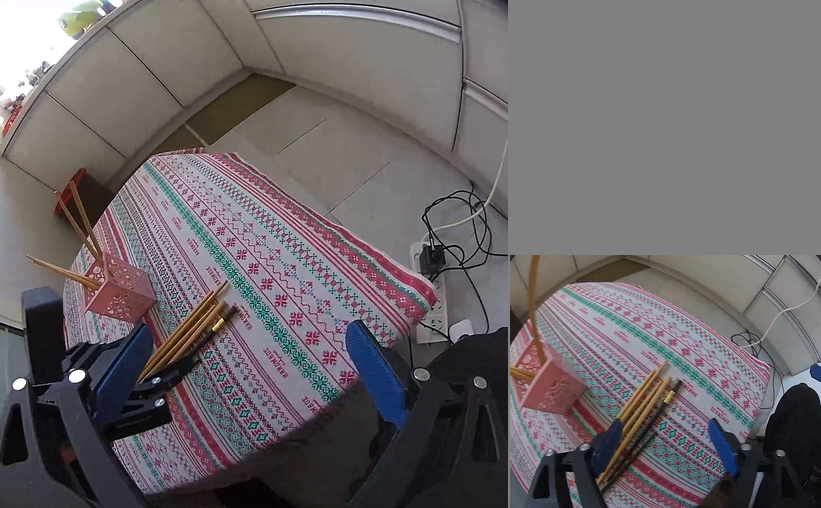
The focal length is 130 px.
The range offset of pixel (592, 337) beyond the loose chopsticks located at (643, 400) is 3cm.
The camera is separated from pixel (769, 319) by 42cm.
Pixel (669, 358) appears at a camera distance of 22cm.
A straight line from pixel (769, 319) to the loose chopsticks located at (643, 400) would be 64cm long.
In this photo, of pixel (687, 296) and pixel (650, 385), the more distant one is pixel (687, 296).
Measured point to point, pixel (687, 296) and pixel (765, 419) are 80cm apart.
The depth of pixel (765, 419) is 53cm.
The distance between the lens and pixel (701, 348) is 23cm.
